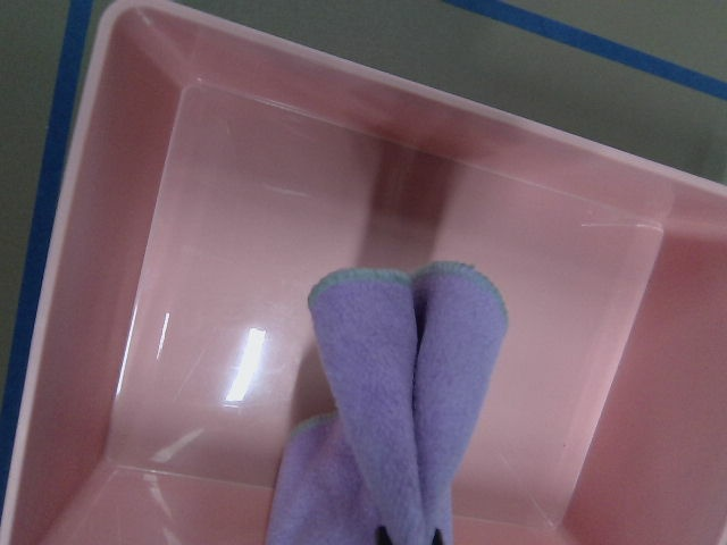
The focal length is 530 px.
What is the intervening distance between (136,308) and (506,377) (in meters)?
0.221

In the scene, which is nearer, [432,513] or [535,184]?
[432,513]

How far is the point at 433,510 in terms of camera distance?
0.134 meters

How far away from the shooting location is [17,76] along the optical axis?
0.855 ft

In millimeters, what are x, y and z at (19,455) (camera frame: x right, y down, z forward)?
(-126, 68, 191)

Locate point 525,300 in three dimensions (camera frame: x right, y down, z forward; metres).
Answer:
(0.098, 0.018, 0.320)

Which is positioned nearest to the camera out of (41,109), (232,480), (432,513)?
(432,513)

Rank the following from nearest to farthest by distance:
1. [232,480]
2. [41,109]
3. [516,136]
[516,136]
[41,109]
[232,480]

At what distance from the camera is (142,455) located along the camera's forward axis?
0.301 m

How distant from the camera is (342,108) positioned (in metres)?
0.259

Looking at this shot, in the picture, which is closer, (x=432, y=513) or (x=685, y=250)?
(x=432, y=513)

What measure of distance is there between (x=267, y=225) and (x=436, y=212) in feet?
0.315

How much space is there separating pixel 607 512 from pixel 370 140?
0.267 meters

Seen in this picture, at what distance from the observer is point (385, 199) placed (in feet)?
0.971

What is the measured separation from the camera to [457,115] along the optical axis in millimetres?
206

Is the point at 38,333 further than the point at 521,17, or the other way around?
the point at 521,17

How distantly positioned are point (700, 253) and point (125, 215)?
0.305 m

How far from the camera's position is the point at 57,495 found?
23.9cm

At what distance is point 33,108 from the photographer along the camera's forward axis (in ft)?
0.866

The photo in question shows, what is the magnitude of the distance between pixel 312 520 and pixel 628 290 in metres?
0.244

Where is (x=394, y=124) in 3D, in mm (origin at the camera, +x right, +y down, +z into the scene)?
(15, -73, 261)

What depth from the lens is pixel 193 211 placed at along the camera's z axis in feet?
0.917

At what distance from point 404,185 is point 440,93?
107 mm
